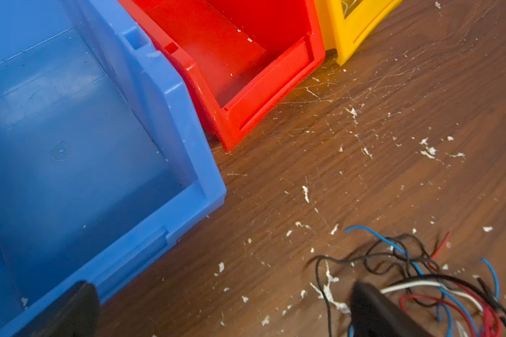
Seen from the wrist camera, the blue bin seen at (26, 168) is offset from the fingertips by fifteen centimetres left.
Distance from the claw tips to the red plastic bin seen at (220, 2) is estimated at twenty-six centimetres.
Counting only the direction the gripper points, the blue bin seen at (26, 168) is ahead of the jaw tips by twelve centimetres.
